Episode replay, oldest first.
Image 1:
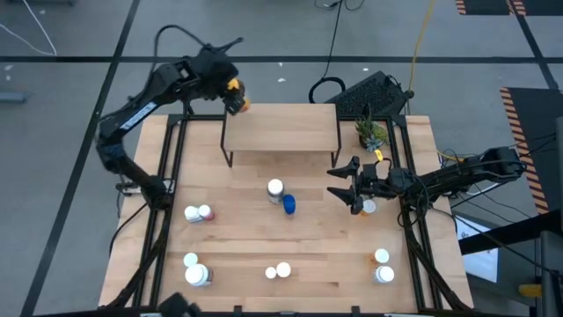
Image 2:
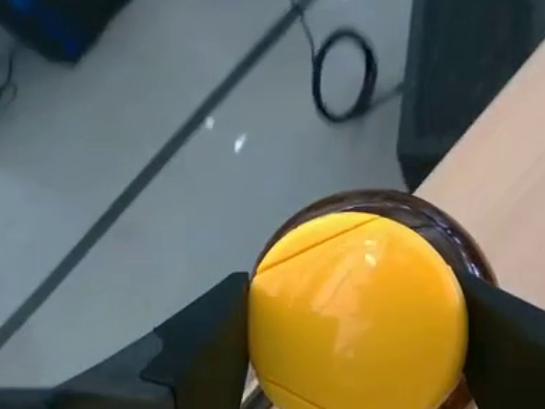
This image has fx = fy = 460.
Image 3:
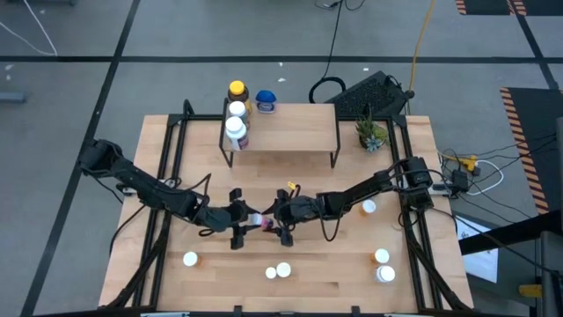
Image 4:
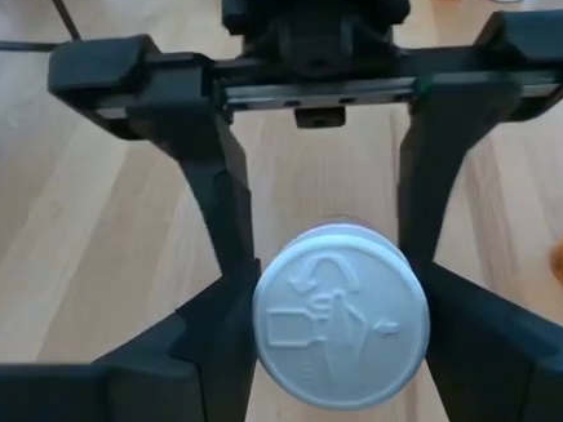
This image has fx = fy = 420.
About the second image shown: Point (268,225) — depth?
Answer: Approximately 142 centimetres.
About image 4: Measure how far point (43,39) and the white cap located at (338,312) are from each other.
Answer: I get 42 centimetres.
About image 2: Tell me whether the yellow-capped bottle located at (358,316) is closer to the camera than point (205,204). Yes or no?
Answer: Yes.
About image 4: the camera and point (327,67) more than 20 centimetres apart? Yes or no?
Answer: No.
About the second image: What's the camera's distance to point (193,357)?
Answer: I'd estimate 7 centimetres.
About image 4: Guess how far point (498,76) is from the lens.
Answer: About 13 centimetres.
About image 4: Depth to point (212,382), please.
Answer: Approximately 7 centimetres.
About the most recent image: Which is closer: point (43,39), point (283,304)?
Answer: Point (283,304), it seems.
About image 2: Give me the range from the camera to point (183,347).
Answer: Around 7 centimetres.
